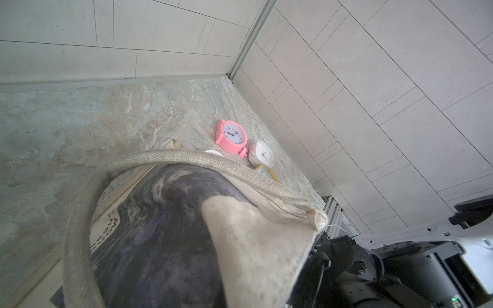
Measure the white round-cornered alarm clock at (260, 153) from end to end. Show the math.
Actual size ≈ 8.7 cm
Edges: (260, 165), (262, 141)
Size in the image = sqrt((262 - 260)^2 + (165 - 141)^2) = 24 px
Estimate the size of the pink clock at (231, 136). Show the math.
Actual size ≈ 10.8 cm
Edges: (216, 132), (247, 142)
Size in the image = sqrt((247 - 216)^2 + (142 - 132)^2) = 33 px
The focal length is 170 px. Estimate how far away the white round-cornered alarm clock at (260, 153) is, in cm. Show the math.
Distance = focal length * actual size / size in the image = 170 * 8.7 / 24 = 61.6 cm
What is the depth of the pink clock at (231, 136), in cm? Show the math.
Distance = focal length * actual size / size in the image = 170 * 10.8 / 33 = 55.6 cm
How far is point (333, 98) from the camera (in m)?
0.641
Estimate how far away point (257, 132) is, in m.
0.713
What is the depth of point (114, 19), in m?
0.391
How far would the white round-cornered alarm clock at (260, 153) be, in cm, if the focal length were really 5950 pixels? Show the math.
Distance = focal length * actual size / size in the image = 5950 * 8.7 / 24 = 2156.9 cm
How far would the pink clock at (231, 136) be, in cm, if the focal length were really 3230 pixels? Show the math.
Distance = focal length * actual size / size in the image = 3230 * 10.8 / 33 = 1057.1 cm
